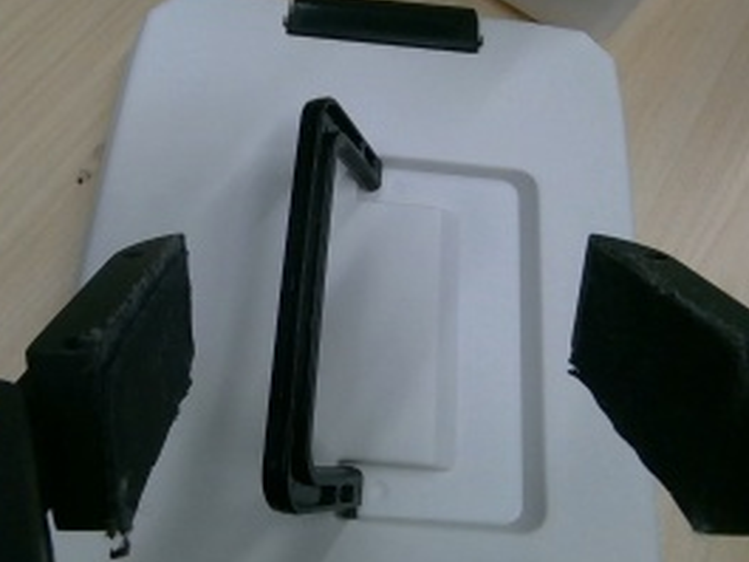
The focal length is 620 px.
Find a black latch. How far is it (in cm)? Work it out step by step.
Position in the image: (382, 21)
Endpoints: (290, 13), (479, 31)
Size in pixels = √((479 − 290)² + (31 − 13)²) = 190 px
Actual size ≈ 6.8 cm
Distance = focal length × actual size ÷ size in pixels = 620 × 6.8 ÷ 190 = 22.2 cm
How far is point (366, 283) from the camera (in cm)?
19.0
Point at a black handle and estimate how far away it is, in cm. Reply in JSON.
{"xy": [303, 320], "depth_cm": 14.6}
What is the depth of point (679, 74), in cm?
25.2
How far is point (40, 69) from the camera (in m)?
0.24
